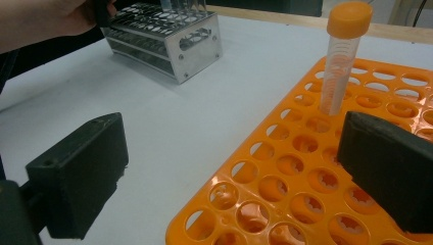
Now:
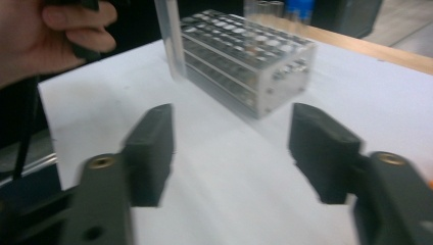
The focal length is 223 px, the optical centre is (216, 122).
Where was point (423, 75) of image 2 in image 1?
[317, 30]
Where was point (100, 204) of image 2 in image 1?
on the gripper
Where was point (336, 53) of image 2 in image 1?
[253, 25]
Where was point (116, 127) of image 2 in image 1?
[56, 112]
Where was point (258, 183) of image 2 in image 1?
[172, 129]
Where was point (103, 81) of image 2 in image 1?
[46, 79]
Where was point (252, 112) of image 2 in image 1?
[174, 79]
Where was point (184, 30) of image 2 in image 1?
[111, 21]
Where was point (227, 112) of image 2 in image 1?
[153, 84]
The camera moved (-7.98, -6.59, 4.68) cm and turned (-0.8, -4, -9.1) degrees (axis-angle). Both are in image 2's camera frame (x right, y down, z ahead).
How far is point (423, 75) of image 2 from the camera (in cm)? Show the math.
Match in image 1: (317, 30)
Lens distortion: small
Without the rotation = (317, 30) rotated by (0.8, 4, 9.1) degrees = (351, 42)
Parallax in x = 351 - 423 = -72 px
Pixels from centre = 351 - 216 = 135 px
Depth = (focal length * move right - pixels from centre * move ahead) / parallax = (223 * (-7.98) - 135 * 4.68) / (-72) = (-1779.54 - 631.8) / (-72) = -2411.34 / (-72) = 33.5 cm
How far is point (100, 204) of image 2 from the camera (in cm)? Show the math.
Match in image 1: it moves with the camera, so can't triangulate
Depth by eye ~ 5.6 cm
